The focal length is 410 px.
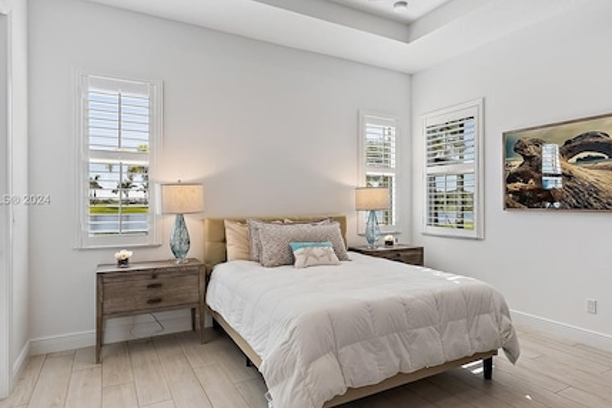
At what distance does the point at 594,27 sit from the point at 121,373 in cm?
463

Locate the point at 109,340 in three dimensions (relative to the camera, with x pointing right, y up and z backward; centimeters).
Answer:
(-169, -117, -359)

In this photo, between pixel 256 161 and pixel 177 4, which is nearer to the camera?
pixel 177 4

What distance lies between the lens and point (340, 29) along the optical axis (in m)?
3.94

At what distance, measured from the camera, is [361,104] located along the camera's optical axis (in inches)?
194

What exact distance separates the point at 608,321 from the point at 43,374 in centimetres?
435

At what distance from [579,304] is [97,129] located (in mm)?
4453

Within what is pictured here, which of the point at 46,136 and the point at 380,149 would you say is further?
the point at 380,149

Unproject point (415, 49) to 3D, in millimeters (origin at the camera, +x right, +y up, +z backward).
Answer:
(1221, 1712, -4417)

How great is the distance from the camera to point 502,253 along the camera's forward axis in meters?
4.11

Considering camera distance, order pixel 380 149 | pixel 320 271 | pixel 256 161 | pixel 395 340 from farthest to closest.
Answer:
1. pixel 380 149
2. pixel 256 161
3. pixel 320 271
4. pixel 395 340

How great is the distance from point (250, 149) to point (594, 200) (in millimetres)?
3160

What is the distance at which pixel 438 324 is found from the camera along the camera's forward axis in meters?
2.45

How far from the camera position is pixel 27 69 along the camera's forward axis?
3.31m

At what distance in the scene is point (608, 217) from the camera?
10.6 feet

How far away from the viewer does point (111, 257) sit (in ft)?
11.9

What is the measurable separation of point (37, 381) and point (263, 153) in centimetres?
264

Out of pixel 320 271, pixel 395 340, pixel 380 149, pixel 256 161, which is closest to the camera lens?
pixel 395 340

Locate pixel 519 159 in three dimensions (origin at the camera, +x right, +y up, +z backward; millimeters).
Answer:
(2098, 441, -3872)

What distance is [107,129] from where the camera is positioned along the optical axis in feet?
11.8

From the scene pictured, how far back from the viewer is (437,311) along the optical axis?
8.05 feet

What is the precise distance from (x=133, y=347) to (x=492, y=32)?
4.44 meters

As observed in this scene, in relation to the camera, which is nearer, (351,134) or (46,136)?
(46,136)
